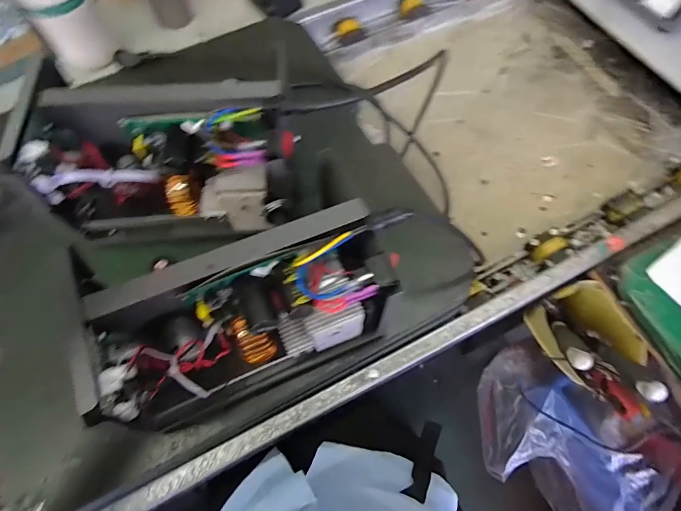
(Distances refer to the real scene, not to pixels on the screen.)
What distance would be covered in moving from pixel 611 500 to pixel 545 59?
0.85m

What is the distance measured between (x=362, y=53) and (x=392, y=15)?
11.4 centimetres

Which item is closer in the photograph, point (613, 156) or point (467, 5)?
point (613, 156)

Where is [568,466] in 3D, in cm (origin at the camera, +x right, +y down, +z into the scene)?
(47.6, 44.0, 80.9)

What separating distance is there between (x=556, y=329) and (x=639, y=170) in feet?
1.11

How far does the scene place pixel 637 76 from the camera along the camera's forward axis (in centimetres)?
78.0

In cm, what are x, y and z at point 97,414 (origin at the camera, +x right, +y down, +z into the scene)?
(-17.2, 11.3, 27.4)

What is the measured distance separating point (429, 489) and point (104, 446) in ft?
1.21

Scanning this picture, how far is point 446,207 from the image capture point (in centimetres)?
65.2

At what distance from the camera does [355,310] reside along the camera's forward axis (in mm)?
369

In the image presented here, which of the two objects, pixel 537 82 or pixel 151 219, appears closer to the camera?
pixel 151 219

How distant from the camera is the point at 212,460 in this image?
0.44 m

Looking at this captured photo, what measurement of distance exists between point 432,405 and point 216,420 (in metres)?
0.88

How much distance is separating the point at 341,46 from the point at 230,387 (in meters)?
0.67

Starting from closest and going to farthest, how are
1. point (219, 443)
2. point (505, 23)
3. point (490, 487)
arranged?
point (219, 443) < point (505, 23) < point (490, 487)

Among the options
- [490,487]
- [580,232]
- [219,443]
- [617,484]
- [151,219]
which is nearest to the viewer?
[219,443]

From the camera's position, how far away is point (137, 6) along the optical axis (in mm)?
693

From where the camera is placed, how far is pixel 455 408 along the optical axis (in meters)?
1.15

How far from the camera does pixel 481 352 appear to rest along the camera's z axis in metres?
1.17

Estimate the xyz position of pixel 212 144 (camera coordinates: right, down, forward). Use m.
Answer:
(-0.127, -0.111, 0.386)

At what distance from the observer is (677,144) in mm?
709

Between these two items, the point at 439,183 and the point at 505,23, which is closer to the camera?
the point at 439,183

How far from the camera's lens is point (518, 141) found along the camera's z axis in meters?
0.71
